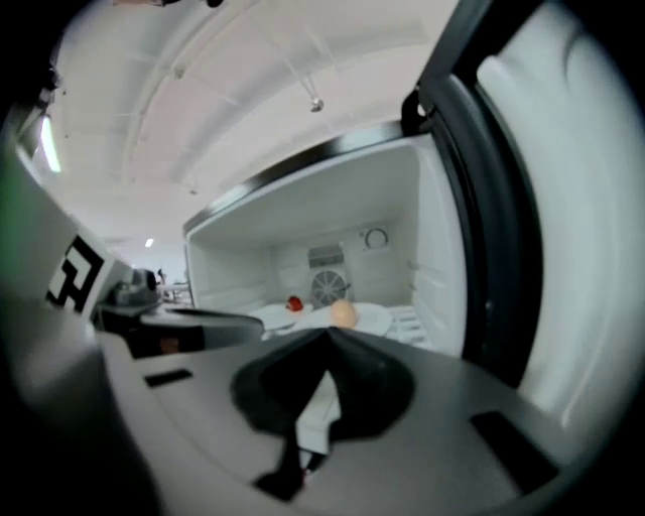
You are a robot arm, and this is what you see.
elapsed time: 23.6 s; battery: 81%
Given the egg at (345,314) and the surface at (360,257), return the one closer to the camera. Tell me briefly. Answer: The egg at (345,314).
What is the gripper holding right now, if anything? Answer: Nothing that can be seen
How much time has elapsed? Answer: 23.6 s
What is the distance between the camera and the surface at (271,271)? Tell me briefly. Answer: Its depth is about 0.403 meters.
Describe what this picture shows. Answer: A wrist camera view looks past a gripper into an open white fridge or freezer, where a small red item and an egg-shaped item sit on white plates.
